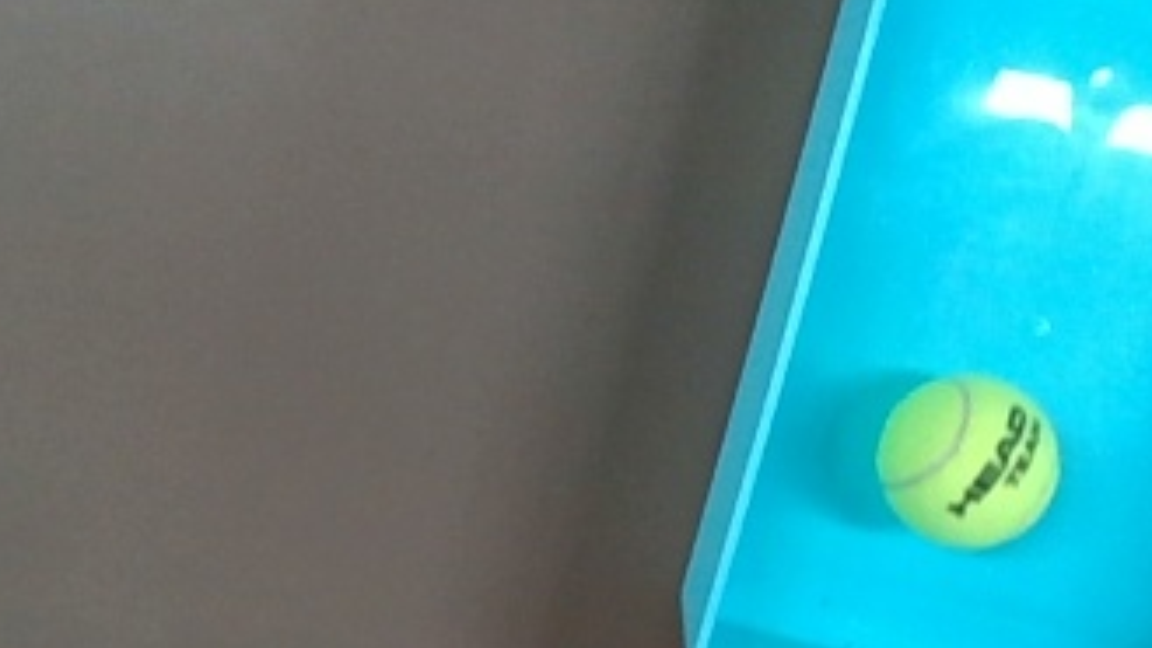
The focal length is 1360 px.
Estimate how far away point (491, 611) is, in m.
0.57
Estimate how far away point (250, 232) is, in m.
0.56
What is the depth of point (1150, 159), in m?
0.54
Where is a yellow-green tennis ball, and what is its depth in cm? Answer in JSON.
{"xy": [964, 453], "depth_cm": 49.1}
